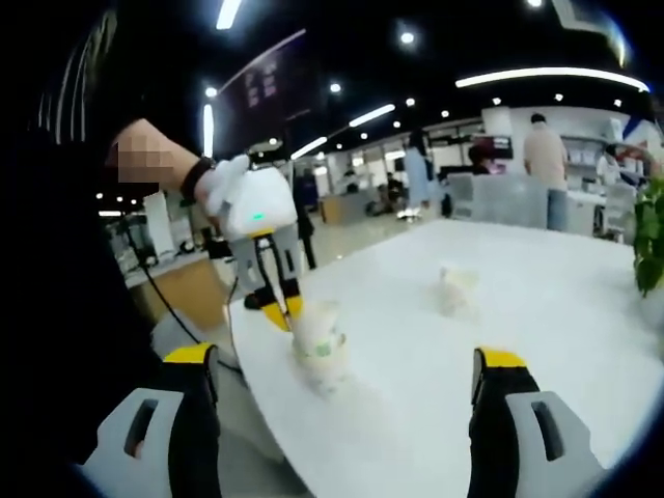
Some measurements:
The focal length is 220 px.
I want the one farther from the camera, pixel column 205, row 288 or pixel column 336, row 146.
pixel column 336, row 146
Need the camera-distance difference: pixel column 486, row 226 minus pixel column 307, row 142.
-13.9 ft
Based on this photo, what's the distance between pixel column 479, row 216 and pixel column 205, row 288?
7.0 ft
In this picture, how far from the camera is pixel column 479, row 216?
3.4 ft
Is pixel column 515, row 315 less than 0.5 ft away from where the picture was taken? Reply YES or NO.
NO
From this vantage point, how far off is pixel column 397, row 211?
16.6 ft
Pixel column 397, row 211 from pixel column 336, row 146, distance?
7.5 ft
